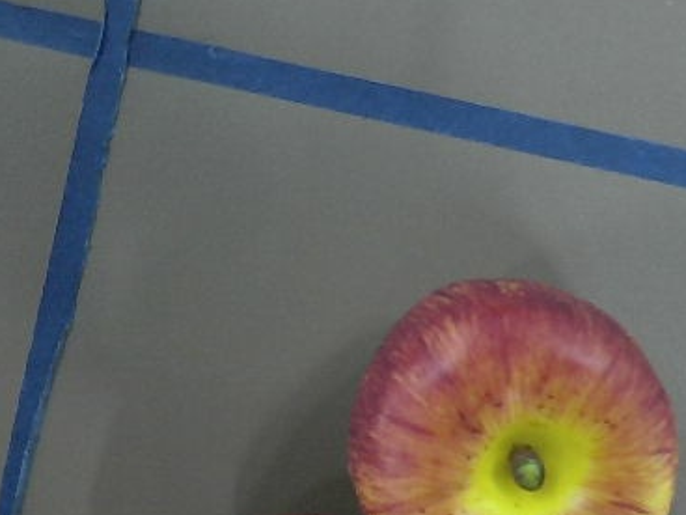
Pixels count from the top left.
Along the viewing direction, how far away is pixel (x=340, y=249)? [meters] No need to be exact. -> 0.23m.
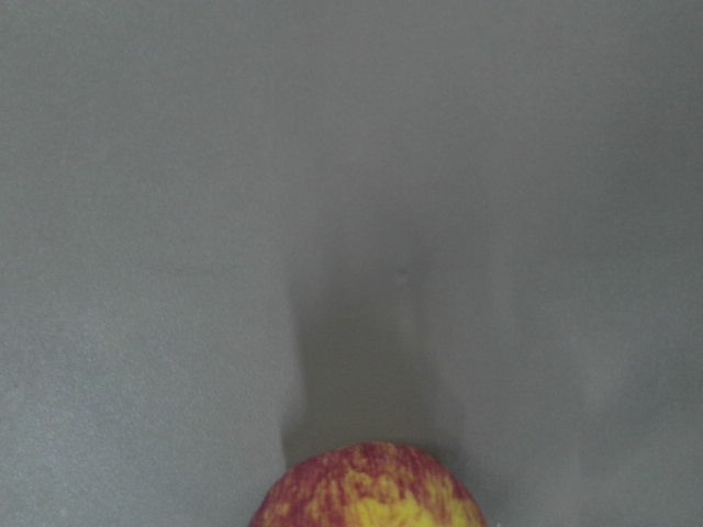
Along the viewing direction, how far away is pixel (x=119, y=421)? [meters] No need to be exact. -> 0.16m.
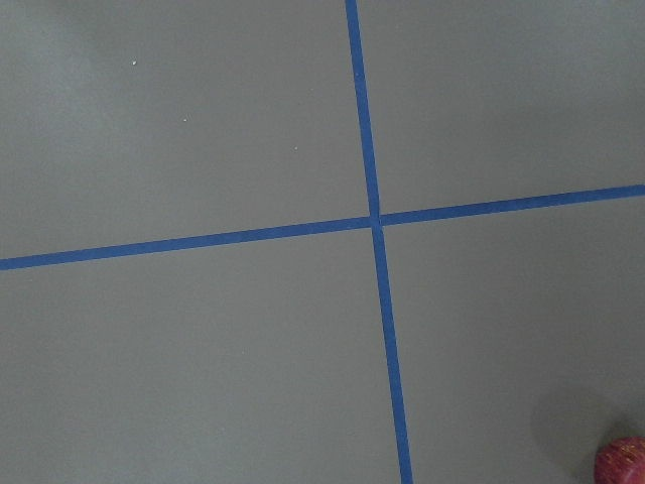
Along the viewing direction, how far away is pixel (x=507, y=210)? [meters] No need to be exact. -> 0.41m.
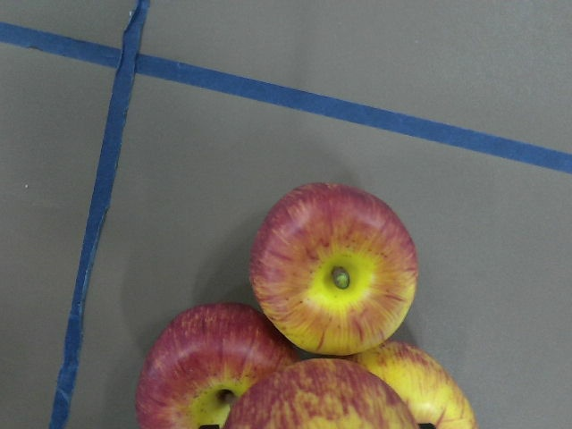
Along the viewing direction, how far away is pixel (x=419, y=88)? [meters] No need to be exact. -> 0.21m.
